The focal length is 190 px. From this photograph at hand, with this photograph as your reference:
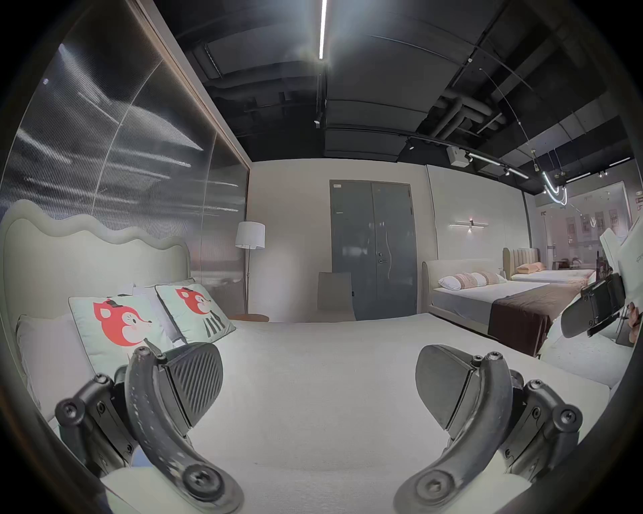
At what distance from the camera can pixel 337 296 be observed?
2014 millimetres

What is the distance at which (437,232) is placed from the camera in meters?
2.97

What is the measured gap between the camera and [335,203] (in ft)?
9.75

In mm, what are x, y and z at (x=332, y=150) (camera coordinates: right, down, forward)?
(172, -1758, 2829)

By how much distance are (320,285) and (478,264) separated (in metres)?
2.98

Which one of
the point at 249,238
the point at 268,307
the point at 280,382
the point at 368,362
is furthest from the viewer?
the point at 268,307

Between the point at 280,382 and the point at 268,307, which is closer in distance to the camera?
the point at 280,382

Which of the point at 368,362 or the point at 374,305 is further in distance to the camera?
the point at 374,305

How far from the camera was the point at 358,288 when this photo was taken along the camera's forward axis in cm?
291.4

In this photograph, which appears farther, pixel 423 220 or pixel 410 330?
pixel 423 220

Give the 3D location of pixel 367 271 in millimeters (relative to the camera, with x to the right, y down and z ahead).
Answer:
(711, 231, 2936)

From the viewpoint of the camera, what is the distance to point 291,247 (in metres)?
2.88

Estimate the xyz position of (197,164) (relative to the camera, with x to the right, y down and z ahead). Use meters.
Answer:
(-1.252, -0.931, 1.498)

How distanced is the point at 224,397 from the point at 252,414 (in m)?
0.13

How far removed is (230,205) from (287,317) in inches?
72.20

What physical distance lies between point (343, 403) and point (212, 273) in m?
1.93

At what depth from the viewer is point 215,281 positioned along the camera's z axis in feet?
6.32

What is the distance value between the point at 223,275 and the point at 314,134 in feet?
9.32

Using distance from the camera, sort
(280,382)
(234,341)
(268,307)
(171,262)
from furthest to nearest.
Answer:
1. (268,307)
2. (171,262)
3. (234,341)
4. (280,382)

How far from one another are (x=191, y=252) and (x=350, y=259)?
218.6 centimetres

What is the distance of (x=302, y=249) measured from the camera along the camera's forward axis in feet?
9.49

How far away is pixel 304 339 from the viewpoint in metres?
1.00

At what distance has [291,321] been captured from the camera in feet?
9.15
